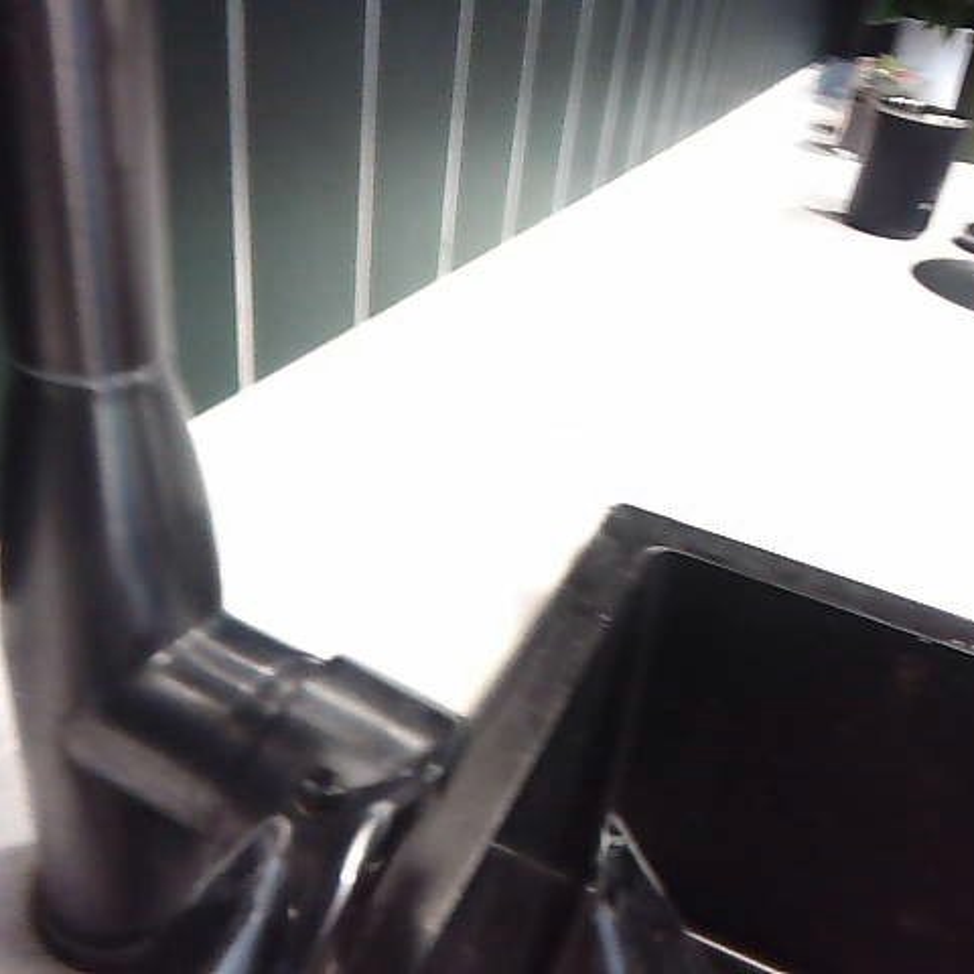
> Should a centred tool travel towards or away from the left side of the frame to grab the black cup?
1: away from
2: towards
1
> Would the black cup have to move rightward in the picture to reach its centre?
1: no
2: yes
1
